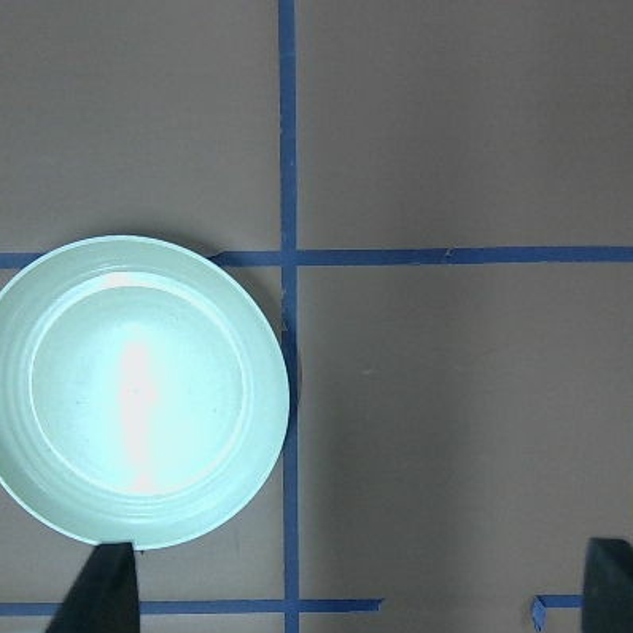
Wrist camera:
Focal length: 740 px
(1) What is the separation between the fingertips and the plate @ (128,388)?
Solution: I'd put it at 34.3 cm.
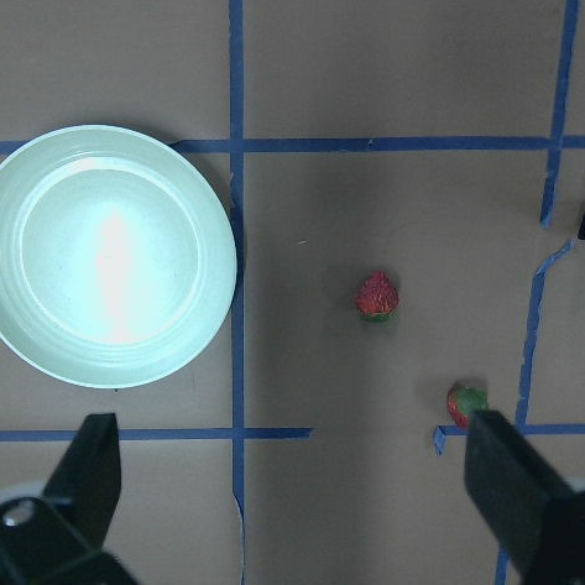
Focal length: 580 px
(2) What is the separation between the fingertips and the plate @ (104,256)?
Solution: I'd put it at 31.7 cm.
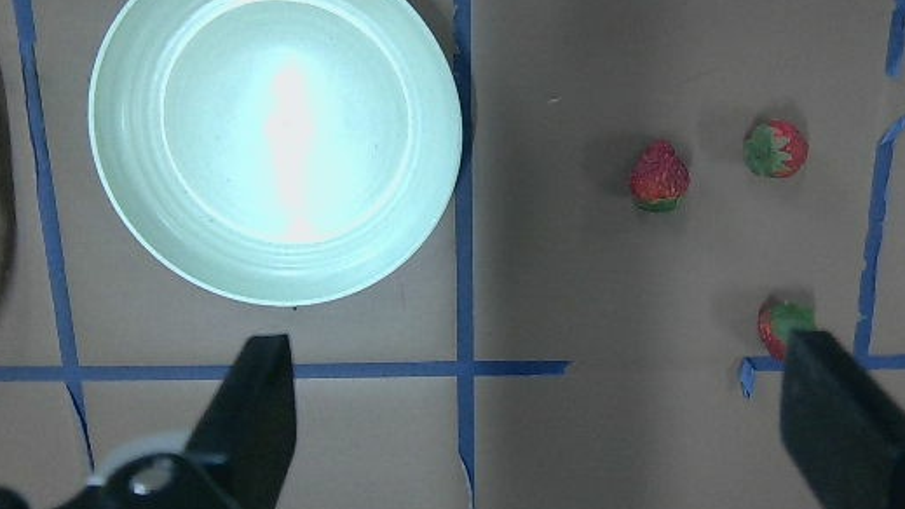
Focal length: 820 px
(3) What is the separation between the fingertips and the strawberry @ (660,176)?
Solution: I'd put it at 29.2 cm.
